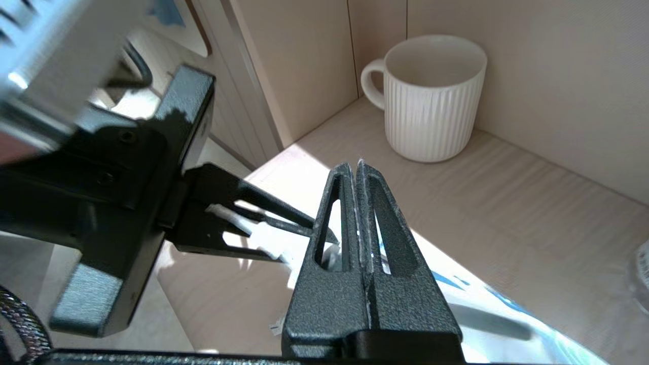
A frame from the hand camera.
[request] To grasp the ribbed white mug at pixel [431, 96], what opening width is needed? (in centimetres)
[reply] 10.0 cm
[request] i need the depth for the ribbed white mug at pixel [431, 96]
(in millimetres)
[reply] 275 mm
